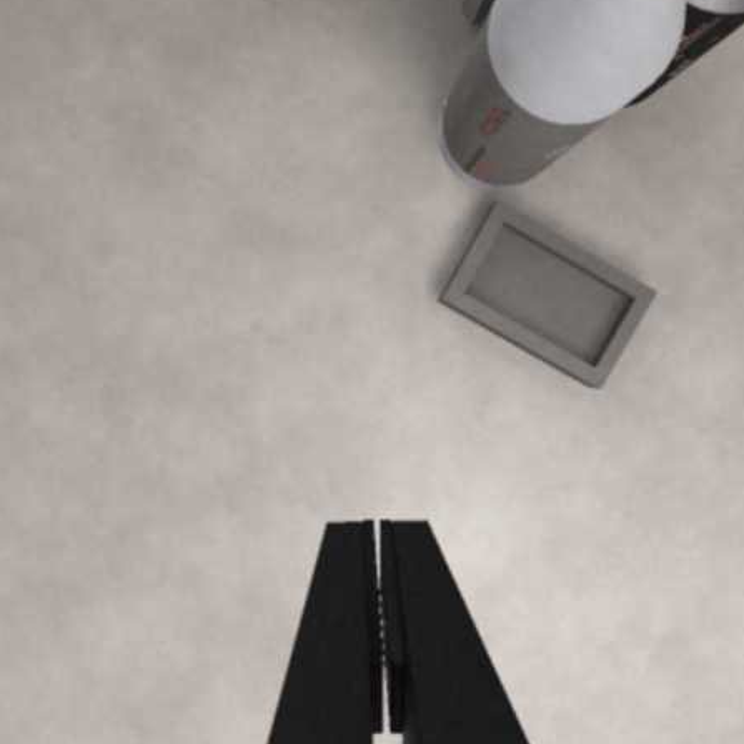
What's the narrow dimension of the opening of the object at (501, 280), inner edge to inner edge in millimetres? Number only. 46
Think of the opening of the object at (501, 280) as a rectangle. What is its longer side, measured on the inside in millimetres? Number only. 87
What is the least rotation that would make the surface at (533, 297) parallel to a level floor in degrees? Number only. 0
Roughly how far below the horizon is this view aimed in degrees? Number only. 85
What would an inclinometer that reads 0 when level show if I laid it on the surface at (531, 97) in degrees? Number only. 90
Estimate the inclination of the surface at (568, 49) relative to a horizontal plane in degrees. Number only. 60
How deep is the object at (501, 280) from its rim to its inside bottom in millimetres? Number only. 10
